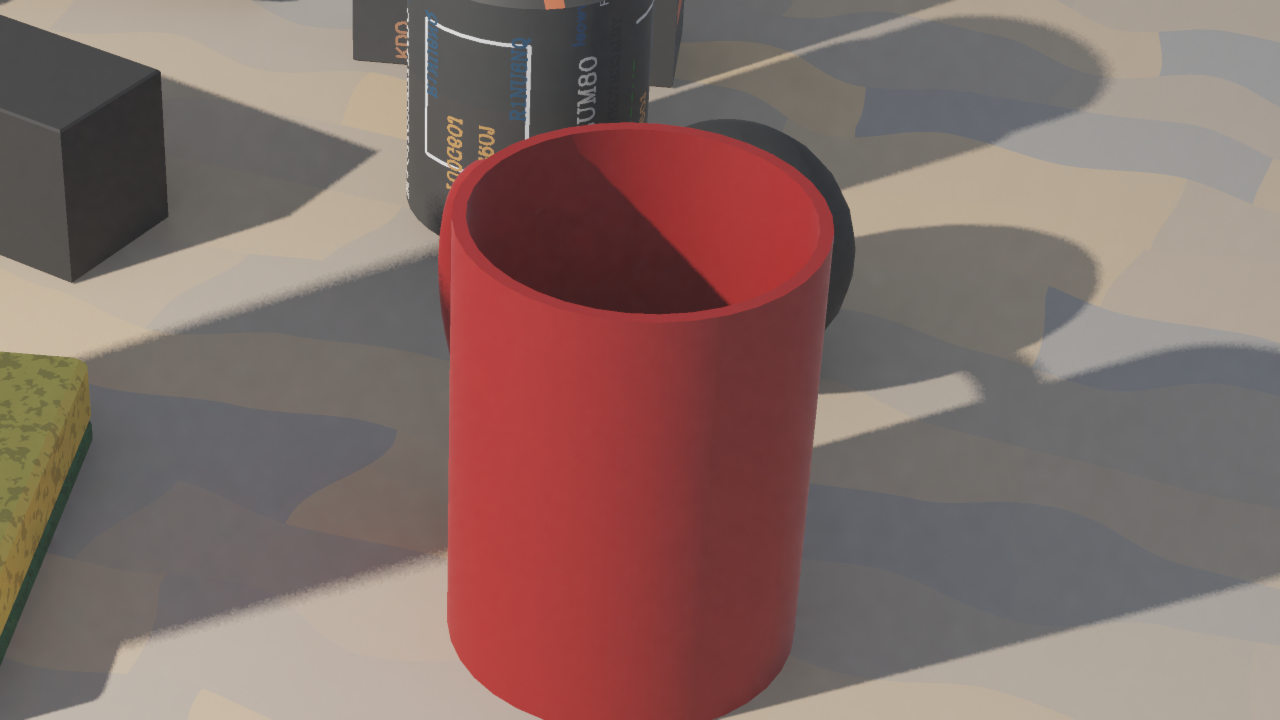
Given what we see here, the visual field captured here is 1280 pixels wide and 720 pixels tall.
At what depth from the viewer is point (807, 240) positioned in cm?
62.0

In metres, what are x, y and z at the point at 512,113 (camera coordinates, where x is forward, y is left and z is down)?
(0.759, 0.034, -0.065)

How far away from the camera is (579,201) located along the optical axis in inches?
25.35

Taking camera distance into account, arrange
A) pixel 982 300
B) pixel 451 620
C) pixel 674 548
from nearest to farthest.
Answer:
1. pixel 674 548
2. pixel 451 620
3. pixel 982 300

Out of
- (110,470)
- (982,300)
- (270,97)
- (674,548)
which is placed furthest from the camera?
(270,97)

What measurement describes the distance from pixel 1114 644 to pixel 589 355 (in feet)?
0.539

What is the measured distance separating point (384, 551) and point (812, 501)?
107 mm

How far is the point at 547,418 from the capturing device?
1.938 ft

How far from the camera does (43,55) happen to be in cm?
77.9

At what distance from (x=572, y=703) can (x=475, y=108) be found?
0.642 feet

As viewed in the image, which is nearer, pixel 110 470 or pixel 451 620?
pixel 451 620

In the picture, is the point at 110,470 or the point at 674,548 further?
the point at 110,470

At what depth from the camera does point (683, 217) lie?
2.125 feet

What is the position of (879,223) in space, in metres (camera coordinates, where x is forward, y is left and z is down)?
(0.819, -0.069, -0.039)

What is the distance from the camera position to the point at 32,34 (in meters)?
0.789

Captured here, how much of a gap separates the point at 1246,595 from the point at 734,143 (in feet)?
0.558

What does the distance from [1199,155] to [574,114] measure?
8.27 inches

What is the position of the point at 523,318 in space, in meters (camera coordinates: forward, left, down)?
(0.581, 0.024, -0.008)

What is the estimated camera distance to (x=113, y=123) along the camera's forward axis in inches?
30.14

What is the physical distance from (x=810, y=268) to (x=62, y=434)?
0.198 m

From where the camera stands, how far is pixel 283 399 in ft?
2.405

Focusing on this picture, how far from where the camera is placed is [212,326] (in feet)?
2.491

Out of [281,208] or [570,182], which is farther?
[281,208]
